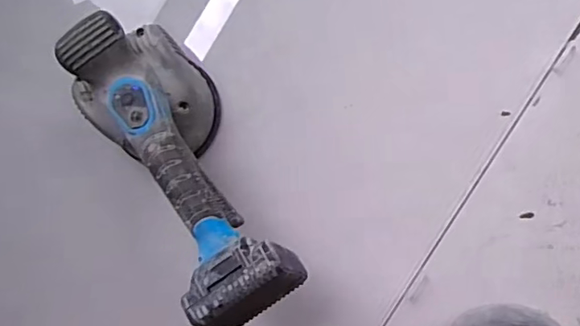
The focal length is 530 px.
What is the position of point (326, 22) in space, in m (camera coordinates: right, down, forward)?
(0.039, -0.150, 0.567)

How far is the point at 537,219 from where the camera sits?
1.719 feet

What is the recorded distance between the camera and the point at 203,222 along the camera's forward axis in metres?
0.442

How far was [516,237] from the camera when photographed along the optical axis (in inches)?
20.74

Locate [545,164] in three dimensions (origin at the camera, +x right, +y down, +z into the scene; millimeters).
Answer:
(255, 2, 525)

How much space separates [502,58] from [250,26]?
261 millimetres

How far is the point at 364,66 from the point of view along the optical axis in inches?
22.22

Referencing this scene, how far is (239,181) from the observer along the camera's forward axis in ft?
1.830

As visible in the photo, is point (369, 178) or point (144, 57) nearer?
point (144, 57)

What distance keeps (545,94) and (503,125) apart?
50mm

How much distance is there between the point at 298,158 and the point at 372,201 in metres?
0.091

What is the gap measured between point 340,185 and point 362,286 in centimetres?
10.6

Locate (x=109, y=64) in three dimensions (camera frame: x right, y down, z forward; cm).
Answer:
(-16.1, -8.8, 48.2)

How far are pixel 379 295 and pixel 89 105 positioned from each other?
0.338m

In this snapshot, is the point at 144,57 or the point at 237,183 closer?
the point at 144,57

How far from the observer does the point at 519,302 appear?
0.524m

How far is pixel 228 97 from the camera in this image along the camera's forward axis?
0.561 metres

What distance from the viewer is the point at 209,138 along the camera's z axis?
1.817ft

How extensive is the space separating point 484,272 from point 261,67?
0.310 m

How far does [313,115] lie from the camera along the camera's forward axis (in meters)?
0.571
